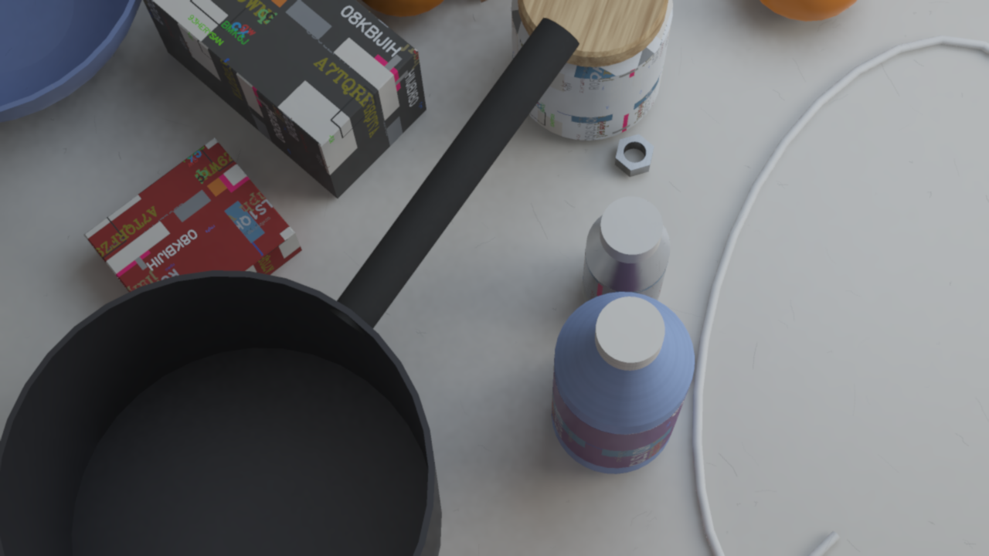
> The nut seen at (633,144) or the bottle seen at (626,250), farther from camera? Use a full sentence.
Depth comparison of the nut seen at (633,144) and the bottle seen at (626,250): the farther is the nut.
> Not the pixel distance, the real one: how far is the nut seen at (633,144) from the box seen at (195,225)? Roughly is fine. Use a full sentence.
The 3D distance between the nut seen at (633,144) and the box seen at (195,225) comes to 24 cm.
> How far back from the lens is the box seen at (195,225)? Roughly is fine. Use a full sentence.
The box seen at (195,225) has a depth from the camera of 84 cm.
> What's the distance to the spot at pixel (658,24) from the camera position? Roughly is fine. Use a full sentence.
The spot at pixel (658,24) appears at a camera distance of 79 cm.
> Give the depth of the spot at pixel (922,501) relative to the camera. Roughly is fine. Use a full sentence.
Along the camera's viewing axis, the spot at pixel (922,501) is 82 cm out.
